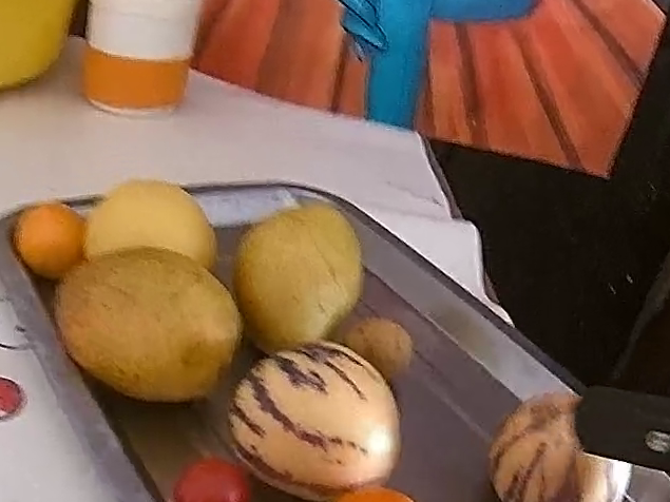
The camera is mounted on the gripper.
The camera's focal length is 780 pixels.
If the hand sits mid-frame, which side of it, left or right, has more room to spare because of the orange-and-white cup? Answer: Right.
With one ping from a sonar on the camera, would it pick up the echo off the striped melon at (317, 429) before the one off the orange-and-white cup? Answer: Yes.
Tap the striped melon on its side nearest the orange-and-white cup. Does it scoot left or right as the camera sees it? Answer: Right.
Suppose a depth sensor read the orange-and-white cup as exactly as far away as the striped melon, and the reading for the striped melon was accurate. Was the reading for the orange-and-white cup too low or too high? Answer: Too low.
